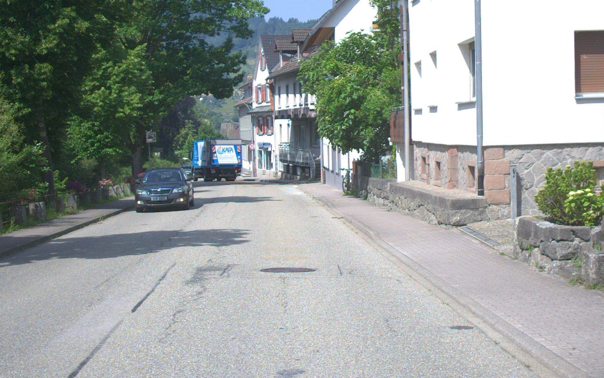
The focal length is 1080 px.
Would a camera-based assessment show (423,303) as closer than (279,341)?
No

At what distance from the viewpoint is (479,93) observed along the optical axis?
78.1 feet

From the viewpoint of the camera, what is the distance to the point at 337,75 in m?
40.9

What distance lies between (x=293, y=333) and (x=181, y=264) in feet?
22.7

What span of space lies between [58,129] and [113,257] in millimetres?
20988

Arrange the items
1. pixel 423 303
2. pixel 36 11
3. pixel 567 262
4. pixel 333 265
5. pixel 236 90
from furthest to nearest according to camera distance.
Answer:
pixel 236 90 → pixel 36 11 → pixel 333 265 → pixel 567 262 → pixel 423 303

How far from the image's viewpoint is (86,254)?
19514mm

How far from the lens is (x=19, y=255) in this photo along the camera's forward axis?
20.1m

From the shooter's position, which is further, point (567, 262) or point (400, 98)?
point (400, 98)

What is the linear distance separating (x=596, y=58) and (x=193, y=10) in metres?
44.2

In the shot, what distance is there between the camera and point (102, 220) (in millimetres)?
30532

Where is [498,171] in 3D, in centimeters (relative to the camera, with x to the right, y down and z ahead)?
(385, -34, 2121)

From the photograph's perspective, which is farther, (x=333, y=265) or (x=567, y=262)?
(x=333, y=265)

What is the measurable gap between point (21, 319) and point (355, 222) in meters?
17.2

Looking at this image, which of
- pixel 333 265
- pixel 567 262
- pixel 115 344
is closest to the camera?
pixel 115 344

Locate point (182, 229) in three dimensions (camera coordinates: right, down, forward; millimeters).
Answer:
(-2836, 956, 25577)

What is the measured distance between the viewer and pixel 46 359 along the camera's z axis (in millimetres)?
8650

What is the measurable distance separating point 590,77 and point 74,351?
15.0m

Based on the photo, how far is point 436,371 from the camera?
815cm

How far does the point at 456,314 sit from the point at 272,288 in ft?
10.2

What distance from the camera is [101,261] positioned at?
17861mm

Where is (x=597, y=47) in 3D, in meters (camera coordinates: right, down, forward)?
(5.83, -2.78, 21.32)

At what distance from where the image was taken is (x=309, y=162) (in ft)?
244
